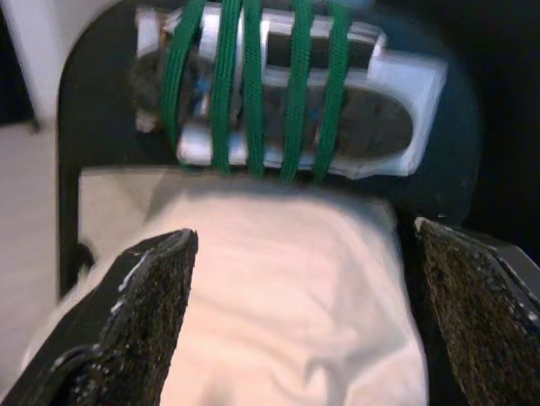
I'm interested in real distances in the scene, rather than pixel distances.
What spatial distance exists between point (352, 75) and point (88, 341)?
324mm

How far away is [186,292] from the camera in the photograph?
103 mm

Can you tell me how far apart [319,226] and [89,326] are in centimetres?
32.5

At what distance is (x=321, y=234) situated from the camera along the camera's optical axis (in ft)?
1.206

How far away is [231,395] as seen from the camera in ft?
0.753

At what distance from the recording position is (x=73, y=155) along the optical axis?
38.1cm

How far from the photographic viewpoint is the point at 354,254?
0.366 meters

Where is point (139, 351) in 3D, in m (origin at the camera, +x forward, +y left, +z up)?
(0.069, 0.026, -0.029)

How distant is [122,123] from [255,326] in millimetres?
254

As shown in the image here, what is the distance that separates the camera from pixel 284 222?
371 mm

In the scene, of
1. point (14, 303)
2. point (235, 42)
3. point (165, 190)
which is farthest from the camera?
point (14, 303)

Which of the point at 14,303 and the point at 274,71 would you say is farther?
the point at 14,303

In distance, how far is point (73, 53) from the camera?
343mm

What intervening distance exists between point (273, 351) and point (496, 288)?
21.5 centimetres

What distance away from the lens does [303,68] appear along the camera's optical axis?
1.076 ft

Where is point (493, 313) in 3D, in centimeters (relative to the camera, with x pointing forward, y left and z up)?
(6.9, -4.5, -2.2)

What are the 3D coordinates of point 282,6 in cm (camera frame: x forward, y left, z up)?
(33.6, -1.2, 18.8)

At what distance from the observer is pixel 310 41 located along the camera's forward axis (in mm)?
327

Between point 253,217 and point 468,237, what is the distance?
29.6 cm

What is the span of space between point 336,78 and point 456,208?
205 millimetres

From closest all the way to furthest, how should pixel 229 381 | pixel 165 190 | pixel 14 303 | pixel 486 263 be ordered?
pixel 486 263, pixel 229 381, pixel 165 190, pixel 14 303

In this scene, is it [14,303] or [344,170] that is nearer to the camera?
[344,170]

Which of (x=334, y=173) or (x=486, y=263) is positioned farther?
(x=334, y=173)
